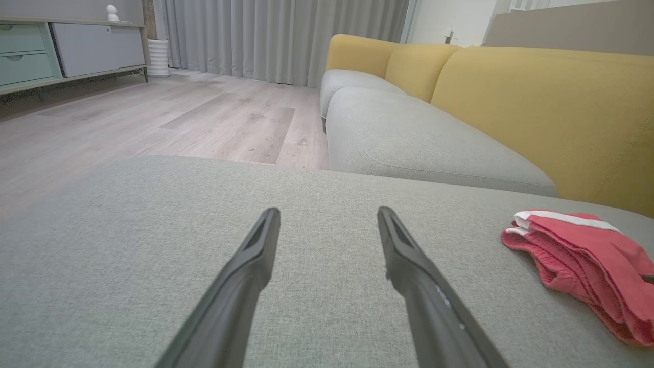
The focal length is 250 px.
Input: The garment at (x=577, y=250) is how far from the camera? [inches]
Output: about 8.3 inches
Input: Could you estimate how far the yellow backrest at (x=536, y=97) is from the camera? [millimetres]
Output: about 787 millimetres
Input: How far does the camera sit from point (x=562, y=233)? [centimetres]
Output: about 22.8 centimetres
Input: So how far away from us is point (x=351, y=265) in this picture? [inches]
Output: about 8.8 inches
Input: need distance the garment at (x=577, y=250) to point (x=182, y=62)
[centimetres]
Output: about 410.8 centimetres
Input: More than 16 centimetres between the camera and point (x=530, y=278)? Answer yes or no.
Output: yes
